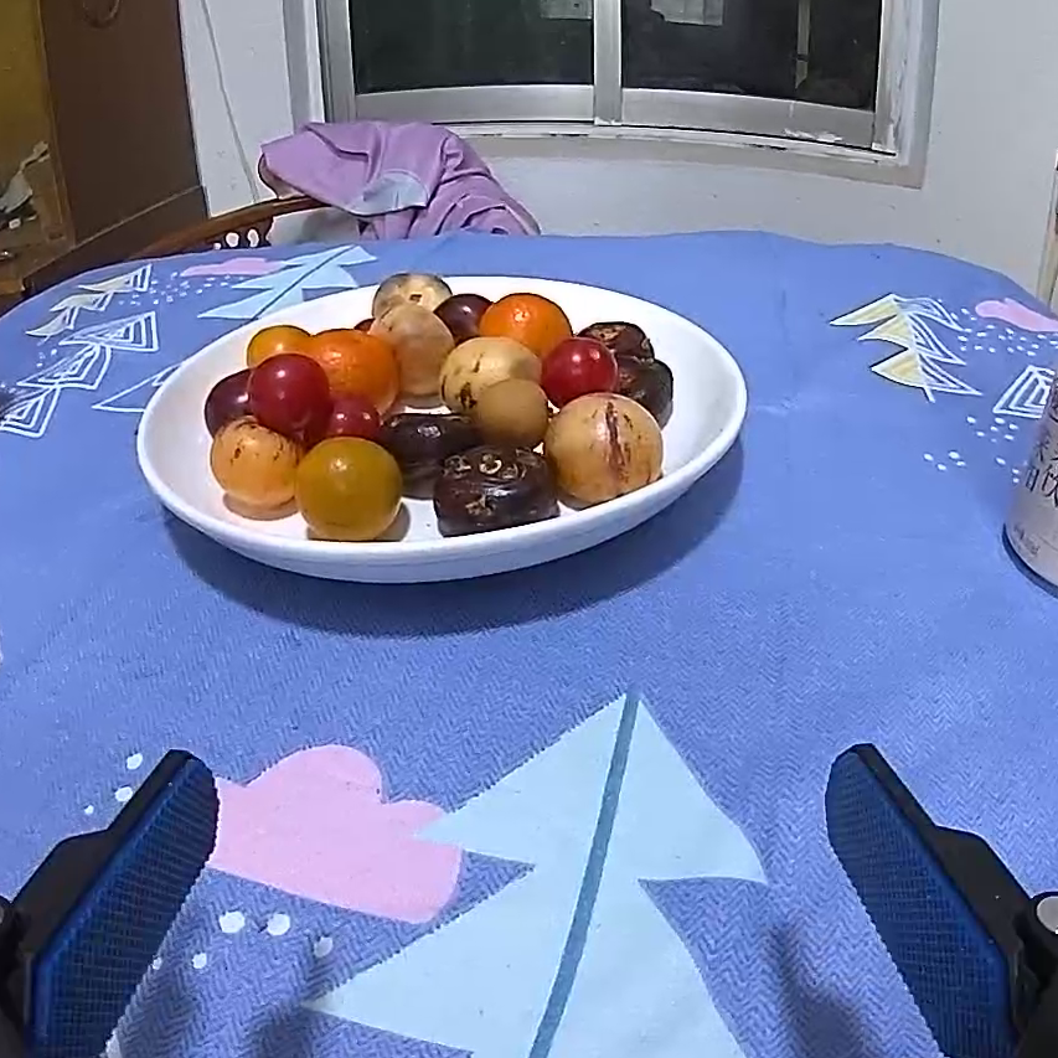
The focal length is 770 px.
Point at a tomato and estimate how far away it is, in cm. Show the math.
Position in the image: (350, 481)
Edge pixels: (295, 489), (401, 489)
Apparent span = 401 − 295 = 106 px
True span ≈ 3.6 cm
Distance = focal length × true span / apparent span = 770 × 3.6 / 106 = 26.2 cm
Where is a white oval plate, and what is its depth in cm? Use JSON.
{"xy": [440, 553], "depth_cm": 21.9}
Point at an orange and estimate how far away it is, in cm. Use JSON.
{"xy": [357, 364], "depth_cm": 31.5}
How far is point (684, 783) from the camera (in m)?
0.197
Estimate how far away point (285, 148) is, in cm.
106.0
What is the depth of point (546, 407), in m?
0.280
